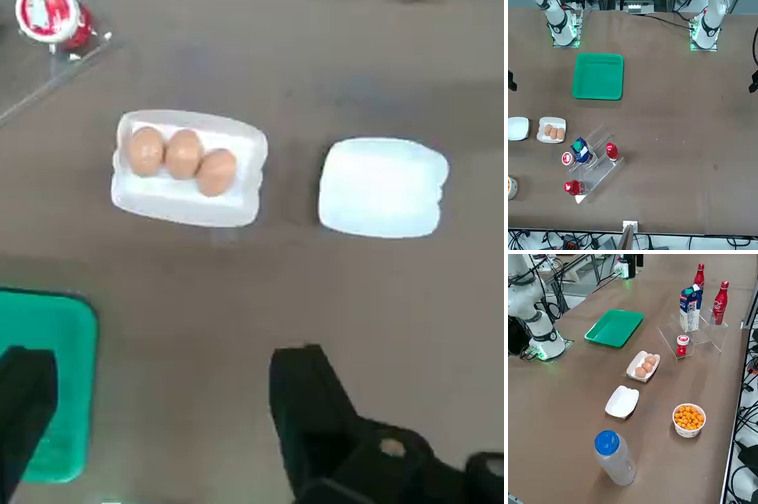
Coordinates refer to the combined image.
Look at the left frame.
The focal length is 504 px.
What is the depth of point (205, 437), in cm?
68.2
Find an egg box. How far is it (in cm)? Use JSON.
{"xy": [189, 171], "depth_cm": 57.3}
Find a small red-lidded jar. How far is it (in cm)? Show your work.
Position in the image: (50, 12)
Opposite edges: (25, 33), (75, 1)
Size in pixels = sqrt((75 - 25)**2 + (33 - 1)**2) = 59 px
Physical size ~ 5.4 cm
Depth = focal length * physical size / size in pixels = 504 * 5.4 / 59 = 46.1 cm
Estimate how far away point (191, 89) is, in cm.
58.6
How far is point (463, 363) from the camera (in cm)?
67.3
